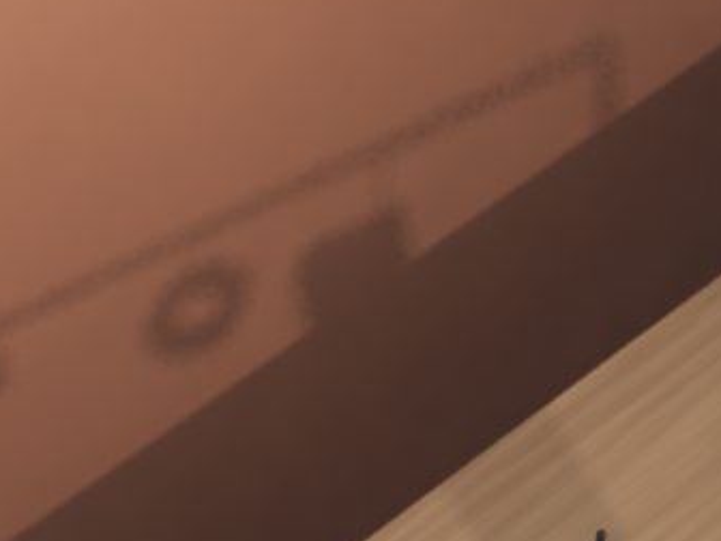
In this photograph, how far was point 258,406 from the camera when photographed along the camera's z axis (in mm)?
1534

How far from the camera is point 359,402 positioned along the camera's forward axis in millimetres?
1617

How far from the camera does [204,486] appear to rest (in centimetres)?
155.4

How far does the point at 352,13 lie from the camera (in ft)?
4.368

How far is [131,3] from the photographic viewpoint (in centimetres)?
120.6

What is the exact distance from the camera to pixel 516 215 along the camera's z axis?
1594mm

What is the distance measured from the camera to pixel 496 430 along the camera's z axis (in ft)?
5.846

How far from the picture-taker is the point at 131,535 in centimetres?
153.4
